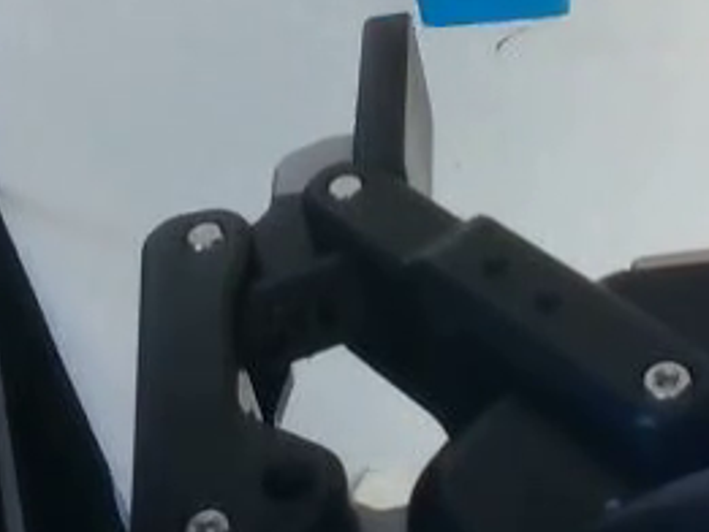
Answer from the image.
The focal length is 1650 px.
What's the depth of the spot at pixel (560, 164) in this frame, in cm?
Depth: 64.4 cm.
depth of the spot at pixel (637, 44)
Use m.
The spot at pixel (637, 44) sits about 0.596 m away.
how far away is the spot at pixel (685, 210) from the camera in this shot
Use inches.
25.7 in or so.
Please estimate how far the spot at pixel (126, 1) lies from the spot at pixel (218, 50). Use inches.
1.5 in
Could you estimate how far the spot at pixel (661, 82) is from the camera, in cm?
I'd estimate 60.7 cm.
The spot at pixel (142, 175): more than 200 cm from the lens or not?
no
